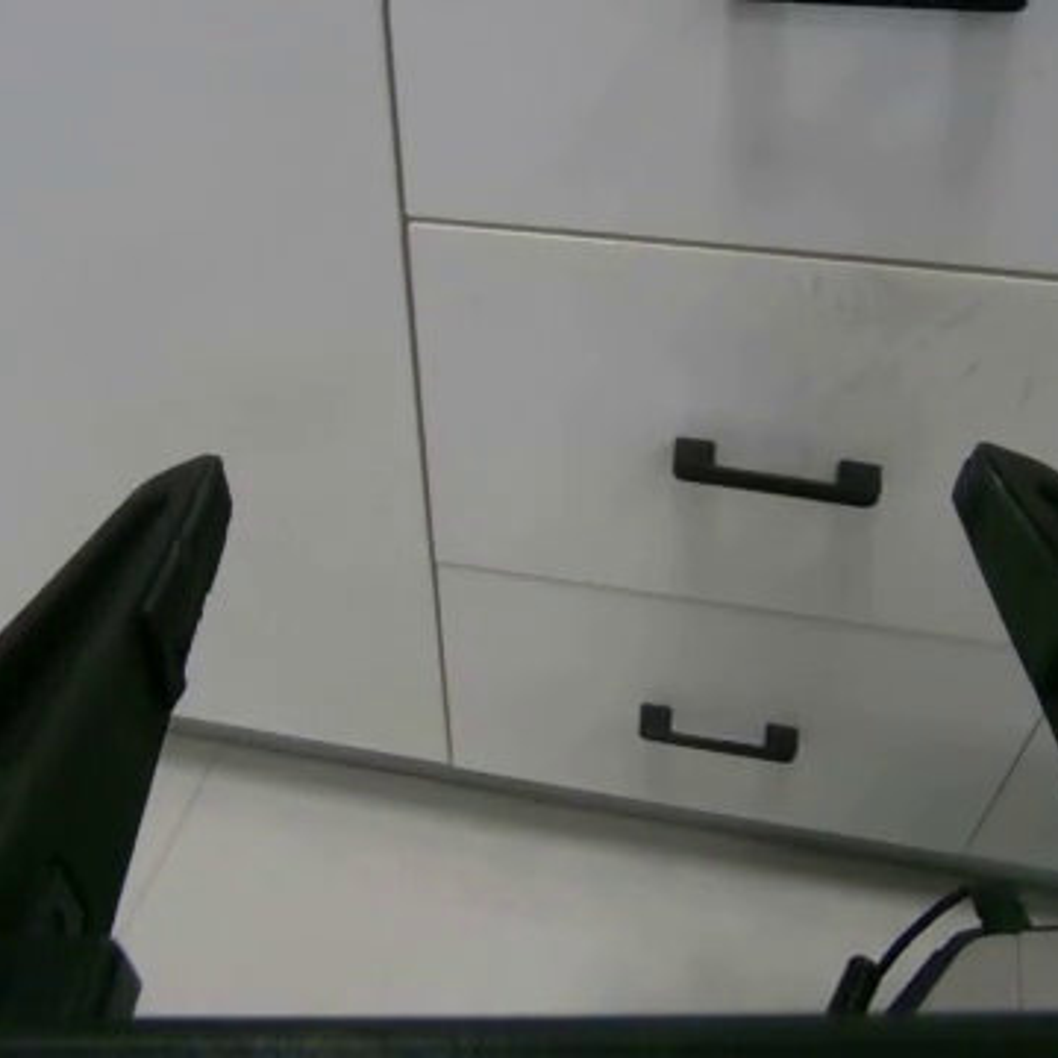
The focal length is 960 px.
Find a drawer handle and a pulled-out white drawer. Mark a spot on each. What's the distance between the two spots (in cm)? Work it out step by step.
Drawer handle: at (780, 745), depth ≈ 58.6 cm
Pulled-out white drawer: at (903, 709), depth ≈ 56.2 cm
Difference in the image plane ≈ 7.1 cm
Depth difference = 58.6 - 56.2 = 2.4 cm
Distance = sqrt(difference in the image plane^2 + depth difference^2) = sqrt(7.1^2 + 2.4^2) = 7.5 cm
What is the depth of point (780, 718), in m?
0.587
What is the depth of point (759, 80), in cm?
36.0
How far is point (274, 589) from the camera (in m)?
0.595
